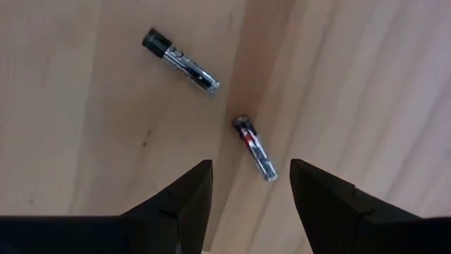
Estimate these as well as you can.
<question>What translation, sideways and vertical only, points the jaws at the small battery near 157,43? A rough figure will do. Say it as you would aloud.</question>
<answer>left: four centimetres, up: six centimetres</answer>
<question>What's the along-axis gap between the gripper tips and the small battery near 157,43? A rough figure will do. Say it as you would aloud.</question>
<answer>two centimetres</answer>
